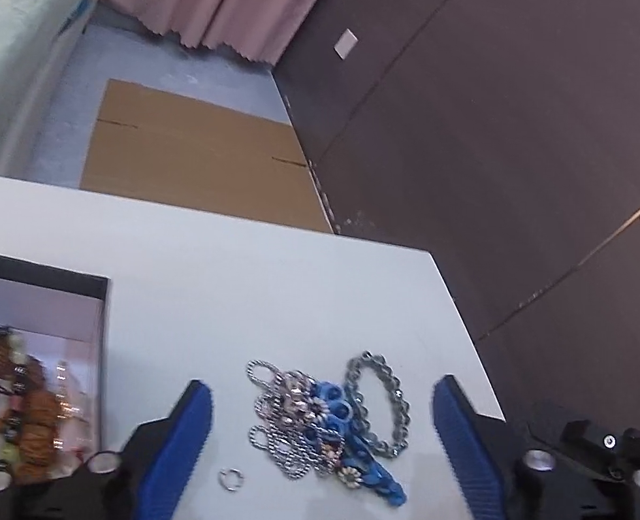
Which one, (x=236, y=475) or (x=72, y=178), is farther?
(x=72, y=178)

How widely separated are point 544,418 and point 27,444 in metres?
0.22

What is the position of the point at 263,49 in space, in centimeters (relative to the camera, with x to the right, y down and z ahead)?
(-23.5, -87.4, 149.7)

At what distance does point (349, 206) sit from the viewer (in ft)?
3.66

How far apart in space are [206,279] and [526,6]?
897 millimetres

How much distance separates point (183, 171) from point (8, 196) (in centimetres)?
82.6

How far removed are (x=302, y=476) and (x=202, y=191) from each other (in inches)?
34.57

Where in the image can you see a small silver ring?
(231, 480)

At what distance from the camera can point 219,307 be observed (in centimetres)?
24.7

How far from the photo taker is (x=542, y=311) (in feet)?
2.07

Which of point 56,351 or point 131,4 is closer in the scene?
point 56,351

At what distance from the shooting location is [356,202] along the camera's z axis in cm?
109.2

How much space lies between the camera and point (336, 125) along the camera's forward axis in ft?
3.96

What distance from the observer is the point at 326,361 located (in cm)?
26.6

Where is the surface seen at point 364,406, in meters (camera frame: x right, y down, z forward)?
(0.030, 0.099, 0.259)

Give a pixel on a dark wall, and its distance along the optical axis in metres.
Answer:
(553, 124), 0.637 metres

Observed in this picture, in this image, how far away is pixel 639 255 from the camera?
49.1 cm

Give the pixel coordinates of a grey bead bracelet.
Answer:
[383,405]

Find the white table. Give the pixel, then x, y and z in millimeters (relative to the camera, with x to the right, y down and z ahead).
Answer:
(259, 287), at (-42, 19, 275)

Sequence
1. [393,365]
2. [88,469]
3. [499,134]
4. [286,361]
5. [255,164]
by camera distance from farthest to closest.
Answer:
[255,164]
[499,134]
[393,365]
[286,361]
[88,469]

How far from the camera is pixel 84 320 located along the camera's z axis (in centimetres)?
16.2
